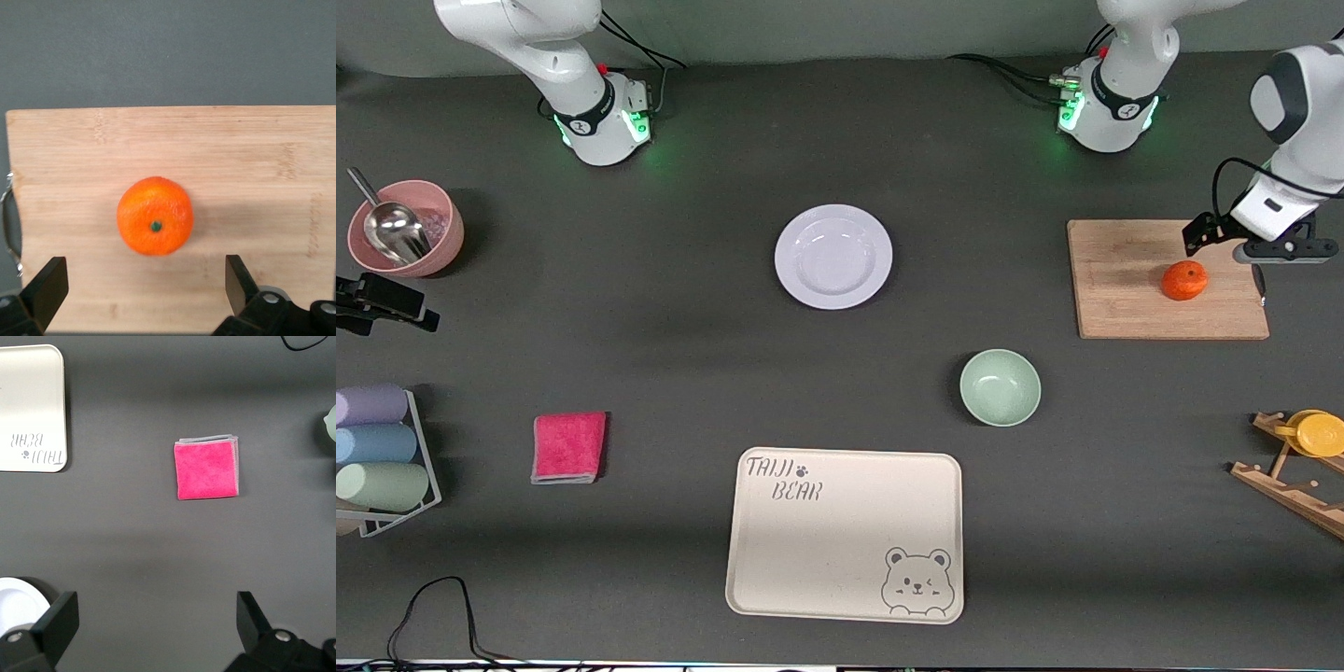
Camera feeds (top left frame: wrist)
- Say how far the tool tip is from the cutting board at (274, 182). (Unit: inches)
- The cutting board at (274, 182) lies roughly 6.5 in from the fingertips.
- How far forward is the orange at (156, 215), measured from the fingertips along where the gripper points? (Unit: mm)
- In the pointing direction, the distance still to close between the jaws and the orange at (156, 215) is 57 mm.
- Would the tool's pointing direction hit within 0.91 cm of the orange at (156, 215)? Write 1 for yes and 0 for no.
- 0
